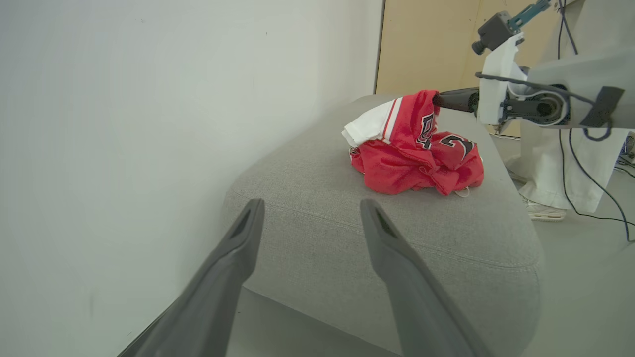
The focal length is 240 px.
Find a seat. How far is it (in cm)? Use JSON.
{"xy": [347, 228], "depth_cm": 36.1}
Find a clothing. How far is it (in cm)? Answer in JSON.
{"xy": [417, 159], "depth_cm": 34.7}
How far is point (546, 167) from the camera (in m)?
0.796
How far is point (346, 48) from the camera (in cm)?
110.2
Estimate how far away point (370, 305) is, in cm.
36.1
